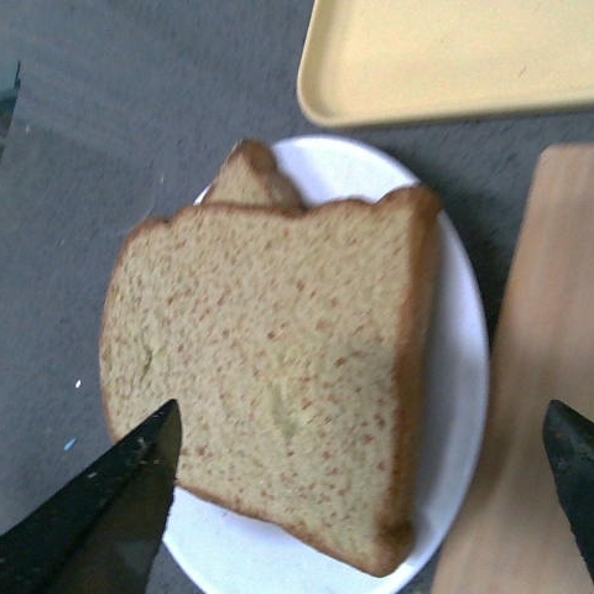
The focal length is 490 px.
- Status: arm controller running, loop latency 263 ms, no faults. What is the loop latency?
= 263 ms
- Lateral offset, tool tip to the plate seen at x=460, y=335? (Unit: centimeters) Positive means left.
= -3.7
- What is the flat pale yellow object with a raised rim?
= It is a tray.
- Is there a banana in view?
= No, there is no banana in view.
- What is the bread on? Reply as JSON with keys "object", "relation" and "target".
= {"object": "bread", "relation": "on", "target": "white plate"}
